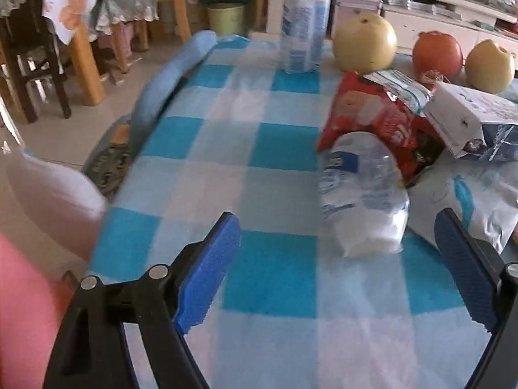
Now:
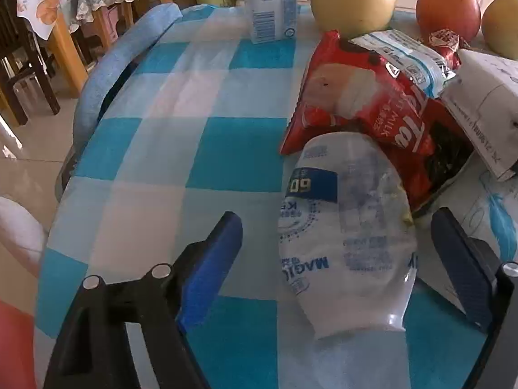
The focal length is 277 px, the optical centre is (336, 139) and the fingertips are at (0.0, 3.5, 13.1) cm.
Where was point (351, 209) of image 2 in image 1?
[366, 178]
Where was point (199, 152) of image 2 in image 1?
[255, 144]
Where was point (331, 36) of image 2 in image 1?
[351, 73]
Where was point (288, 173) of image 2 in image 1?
[322, 159]
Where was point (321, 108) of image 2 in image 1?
[347, 118]
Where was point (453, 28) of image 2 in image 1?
[440, 69]
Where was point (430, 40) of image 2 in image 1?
[421, 78]
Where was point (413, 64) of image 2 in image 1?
[407, 94]
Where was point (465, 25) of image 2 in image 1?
[449, 66]
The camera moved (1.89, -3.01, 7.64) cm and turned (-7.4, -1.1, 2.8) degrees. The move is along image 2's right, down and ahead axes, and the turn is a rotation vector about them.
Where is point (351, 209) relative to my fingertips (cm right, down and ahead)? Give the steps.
In image 1: (366, 178)
Lens distortion: small
Corrected for the turn = (366, 178) rotated by (7.4, 1.1, -2.8) degrees = (372, 140)
Disparity in y = 140 - 209 = -69 px
Pixels from centre = 140 - 139 = 1 px
Depth = (focal length * move down - pixels from centre * move ahead) / disparity = (277 * (-3.01) - 1 * 7.64) / (-69) = (-833.77 - 7.64) / (-69) = -841.41 / (-69) = 12.2 cm
Right of the camera = (x - centre x) * depth / focal length = (351 - 336) * 12.2 / 277 = 0.7 cm
Down from the camera = (y - centre y) * depth / focal length = (209 - 139) * 12.2 / 277 = 3.1 cm
Offset = (right, down, depth) - fingertips = (0.7, 3.1, 12.2) - (0.0, 3.5, 13.1) = (0.7, -0.4, -0.9) cm
If I closed now, would that point be between the fingertips? yes
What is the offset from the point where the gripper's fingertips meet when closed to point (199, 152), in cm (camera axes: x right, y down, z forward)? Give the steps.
In image 1: (255, 144)
Lens distortion: too large to triangulate
Depth by eye: about 15.6 cm
Right of the camera: about -8.5 cm
Down from the camera: about 0.8 cm
Offset = (right, down, depth) - fingertips = (-8.5, 0.8, 15.6) - (0.0, 3.5, 13.1) = (-8.5, -2.7, 2.5) cm
If I closed now, would that point be between the fingertips? no
